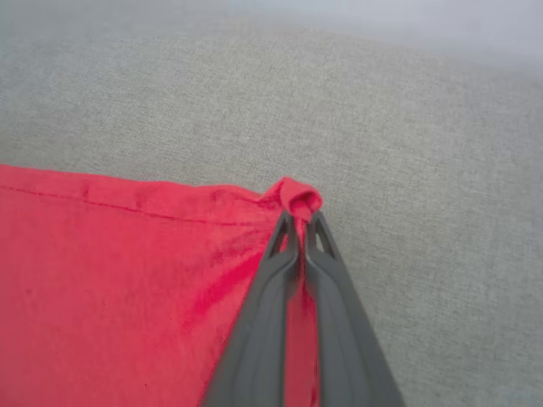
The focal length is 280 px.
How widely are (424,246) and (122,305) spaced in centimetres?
19.9

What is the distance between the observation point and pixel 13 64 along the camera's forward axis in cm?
30.1

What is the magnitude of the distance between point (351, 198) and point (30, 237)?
23.5 centimetres

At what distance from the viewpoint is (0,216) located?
0.22 meters

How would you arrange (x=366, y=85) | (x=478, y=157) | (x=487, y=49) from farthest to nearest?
(x=487, y=49) > (x=366, y=85) > (x=478, y=157)

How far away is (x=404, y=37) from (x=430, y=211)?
0.33m

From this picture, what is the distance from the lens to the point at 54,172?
23.0 centimetres

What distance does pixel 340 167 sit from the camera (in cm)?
20.5

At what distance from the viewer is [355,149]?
21.0cm

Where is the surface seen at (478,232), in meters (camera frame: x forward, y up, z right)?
(0.176, -0.020, 0.142)

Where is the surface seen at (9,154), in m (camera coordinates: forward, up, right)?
(0.251, 0.042, -0.226)

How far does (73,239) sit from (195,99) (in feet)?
0.47

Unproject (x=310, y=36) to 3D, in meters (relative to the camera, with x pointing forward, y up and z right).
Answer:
(0.272, 0.169, 0.040)

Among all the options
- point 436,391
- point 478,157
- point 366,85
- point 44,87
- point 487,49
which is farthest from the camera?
point 487,49

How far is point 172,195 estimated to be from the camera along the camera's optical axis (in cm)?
20.5

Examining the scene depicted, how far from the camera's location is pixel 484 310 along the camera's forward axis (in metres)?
0.16

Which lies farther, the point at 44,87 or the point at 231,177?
the point at 44,87

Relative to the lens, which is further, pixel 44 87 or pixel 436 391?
pixel 44 87

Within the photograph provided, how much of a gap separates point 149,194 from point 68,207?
64 millimetres

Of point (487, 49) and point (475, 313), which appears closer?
point (475, 313)

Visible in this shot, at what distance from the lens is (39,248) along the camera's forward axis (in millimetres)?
208

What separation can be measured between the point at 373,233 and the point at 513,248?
0.10m

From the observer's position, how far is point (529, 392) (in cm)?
14.2
